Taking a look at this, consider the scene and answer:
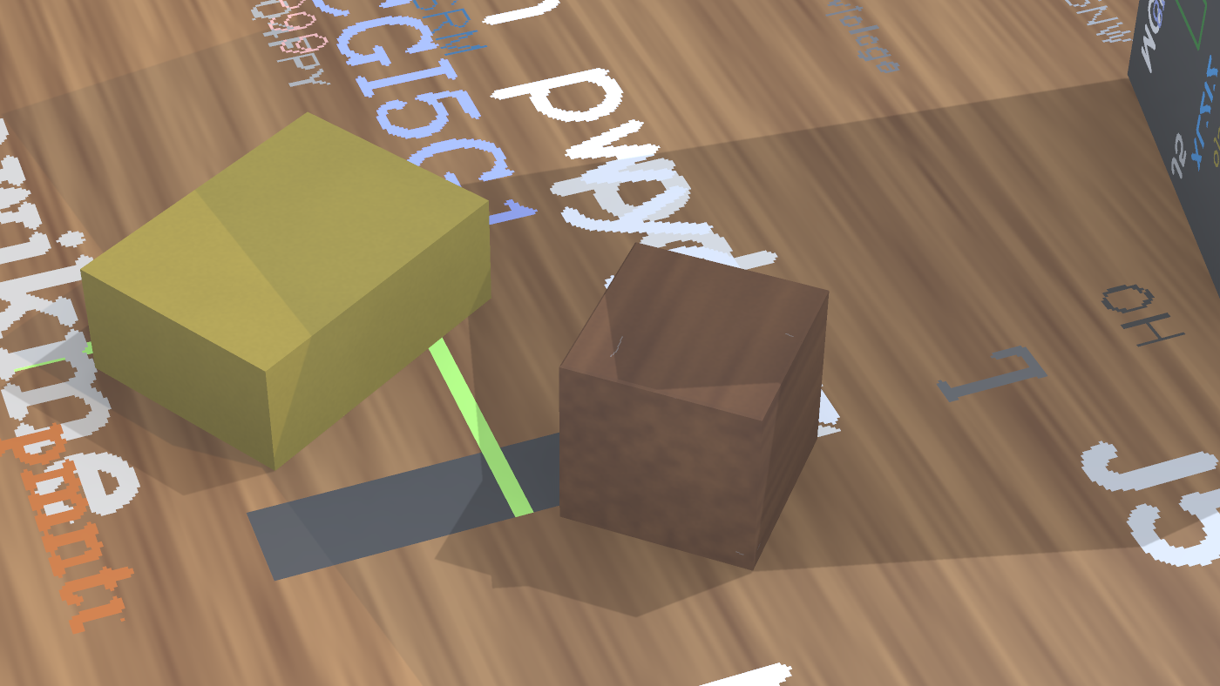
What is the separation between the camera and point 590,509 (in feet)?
1.33

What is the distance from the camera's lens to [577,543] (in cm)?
40.7

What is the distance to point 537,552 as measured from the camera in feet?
1.33

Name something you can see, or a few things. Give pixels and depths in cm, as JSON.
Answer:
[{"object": "cube", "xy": [691, 404], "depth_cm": 38.6}]

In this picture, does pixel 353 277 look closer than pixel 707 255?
Yes

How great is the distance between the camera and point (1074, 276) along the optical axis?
1.492ft

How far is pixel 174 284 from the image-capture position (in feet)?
1.38

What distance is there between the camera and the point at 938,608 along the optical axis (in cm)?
39.7

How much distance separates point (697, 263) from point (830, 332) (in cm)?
4.3

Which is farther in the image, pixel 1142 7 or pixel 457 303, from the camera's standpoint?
pixel 1142 7

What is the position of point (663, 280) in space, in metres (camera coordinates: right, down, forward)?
(0.008, -0.009, 0.405)

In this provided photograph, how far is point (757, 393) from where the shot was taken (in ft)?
1.27

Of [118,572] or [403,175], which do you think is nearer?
[118,572]

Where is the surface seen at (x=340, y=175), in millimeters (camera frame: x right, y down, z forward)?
(-43, -27, 440)

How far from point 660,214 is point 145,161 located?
0.296 ft

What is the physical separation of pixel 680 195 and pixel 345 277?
7.4 cm

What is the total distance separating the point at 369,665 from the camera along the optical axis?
0.39 m

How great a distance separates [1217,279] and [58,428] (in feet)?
0.62
